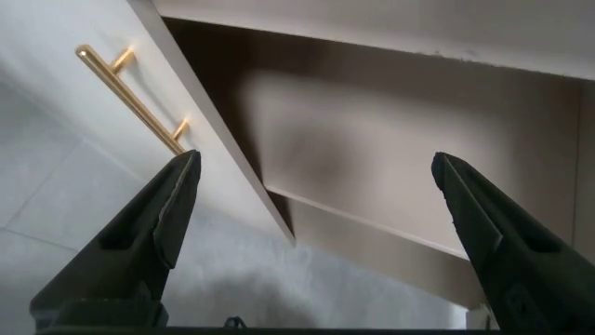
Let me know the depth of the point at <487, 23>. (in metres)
The camera is 0.111m from the point at <487, 23>.
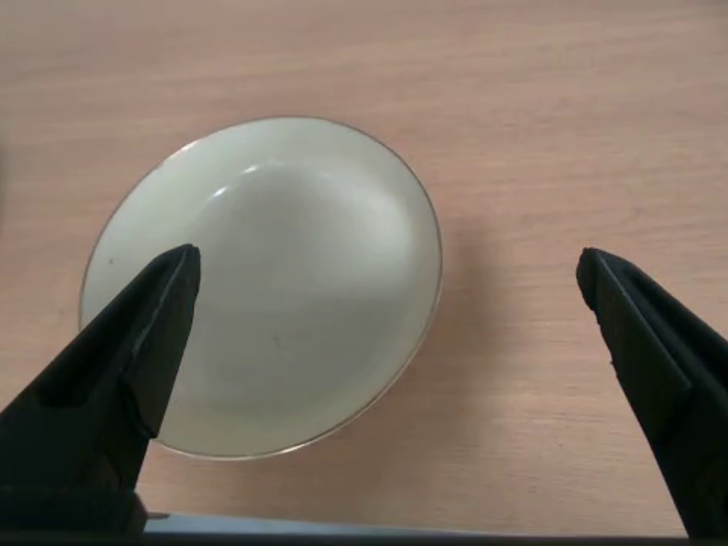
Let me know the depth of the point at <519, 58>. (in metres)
The camera is 0.253m from the point at <519, 58>.
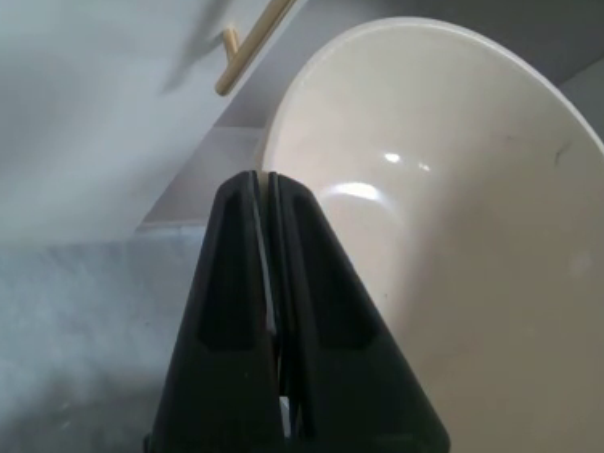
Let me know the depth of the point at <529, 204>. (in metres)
The camera is 0.203m from the point at <529, 204>.
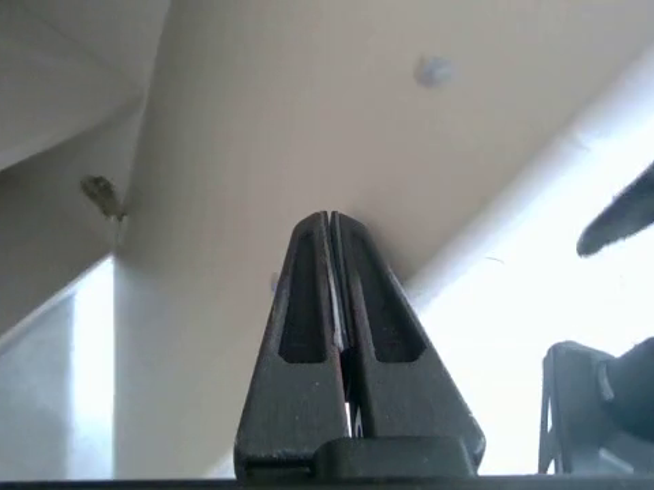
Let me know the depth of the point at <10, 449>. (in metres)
The camera is 0.529m from the point at <10, 449>.
